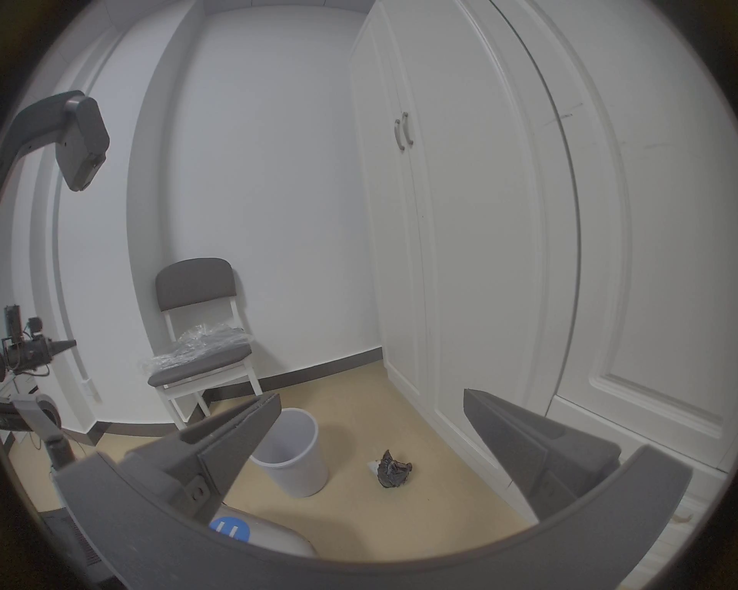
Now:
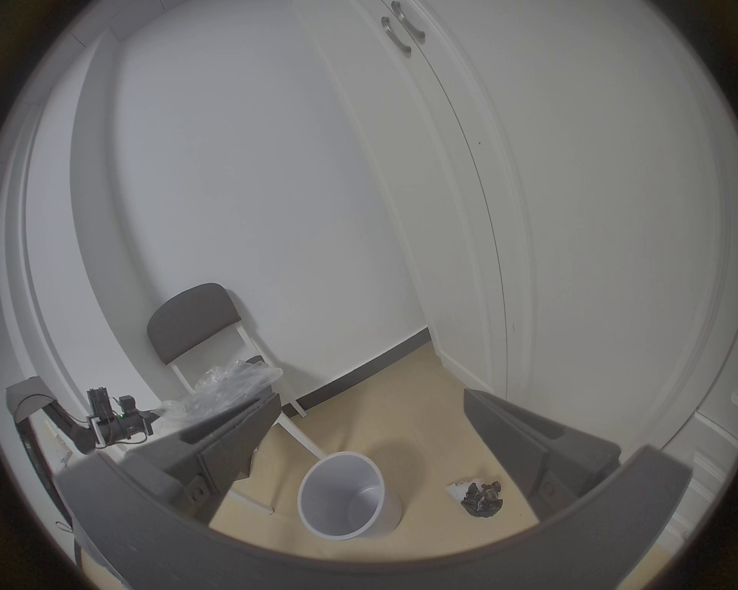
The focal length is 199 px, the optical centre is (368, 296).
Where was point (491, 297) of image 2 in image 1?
[419, 312]
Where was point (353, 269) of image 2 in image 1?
[334, 282]
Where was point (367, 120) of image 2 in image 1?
[371, 180]
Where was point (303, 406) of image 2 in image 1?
[262, 387]
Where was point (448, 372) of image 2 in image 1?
[391, 383]
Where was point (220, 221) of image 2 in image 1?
[245, 215]
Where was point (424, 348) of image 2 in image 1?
[375, 364]
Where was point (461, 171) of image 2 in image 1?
[412, 230]
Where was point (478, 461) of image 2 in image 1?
[400, 449]
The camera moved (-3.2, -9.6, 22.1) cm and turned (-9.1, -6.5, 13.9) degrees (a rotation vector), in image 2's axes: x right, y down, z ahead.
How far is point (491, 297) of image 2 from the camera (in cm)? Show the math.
Match in image 1: (419, 312)
Lens distortion: too large to triangulate
Depth by eye ≈ 38.6 cm
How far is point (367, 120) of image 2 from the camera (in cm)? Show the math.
Match in image 1: (371, 180)
Lens distortion: too large to triangulate
Depth by eye ≈ 44.4 cm
